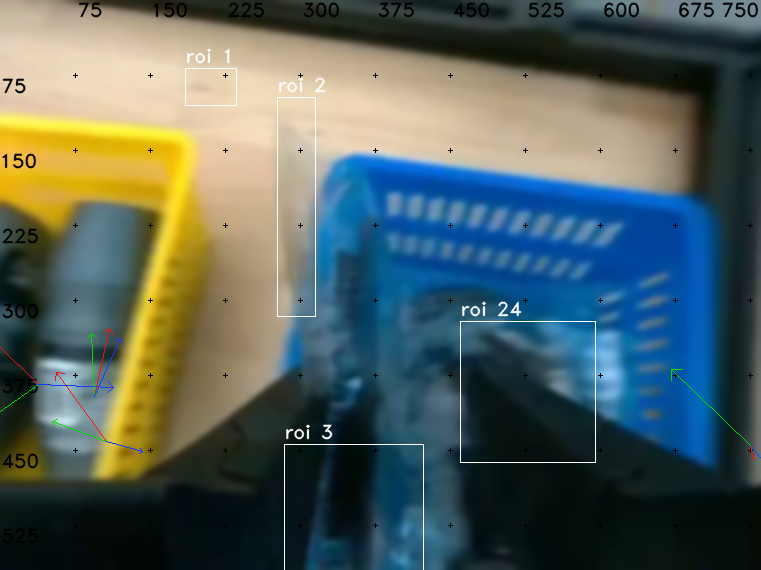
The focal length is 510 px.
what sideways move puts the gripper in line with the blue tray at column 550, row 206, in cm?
right by 6

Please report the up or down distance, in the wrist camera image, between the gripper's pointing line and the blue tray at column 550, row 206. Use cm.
up by 2

